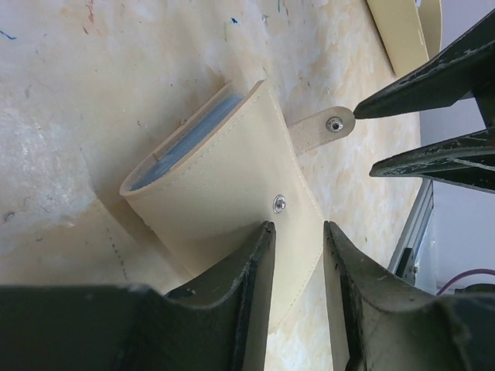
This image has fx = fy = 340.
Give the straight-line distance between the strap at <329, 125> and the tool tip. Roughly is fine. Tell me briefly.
Around 0.07 m, I'd say.

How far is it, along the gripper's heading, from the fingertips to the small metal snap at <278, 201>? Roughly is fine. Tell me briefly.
0.01 m ahead.

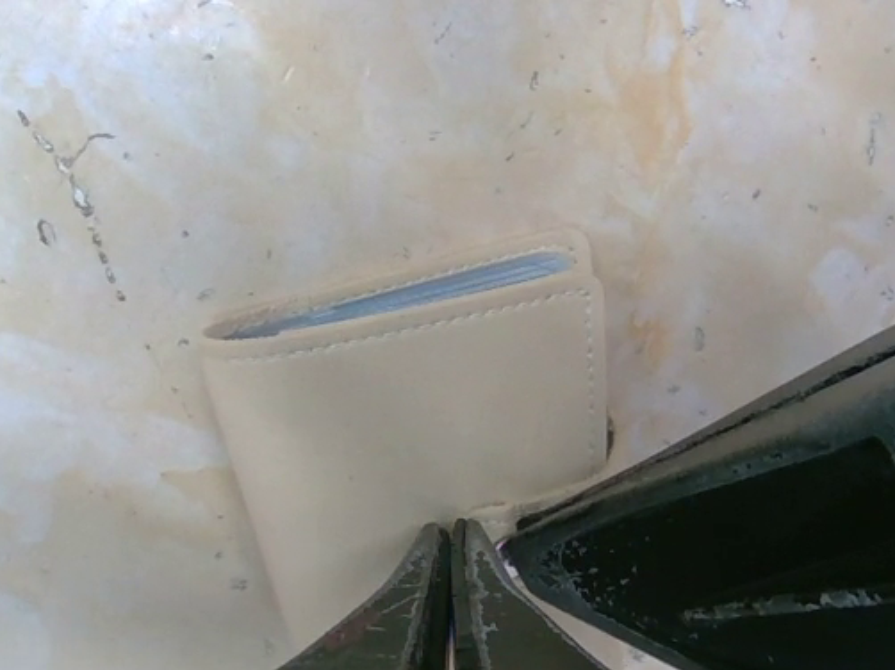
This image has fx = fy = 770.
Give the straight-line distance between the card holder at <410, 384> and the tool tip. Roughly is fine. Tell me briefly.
Around 0.03 m, I'd say.

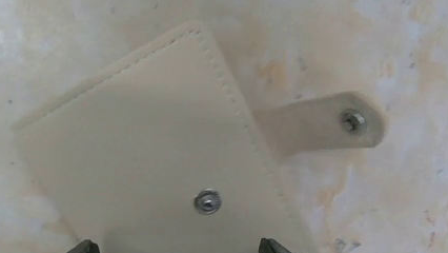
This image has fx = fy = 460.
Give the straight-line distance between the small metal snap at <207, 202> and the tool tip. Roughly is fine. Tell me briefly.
Around 0.02 m, I'd say.

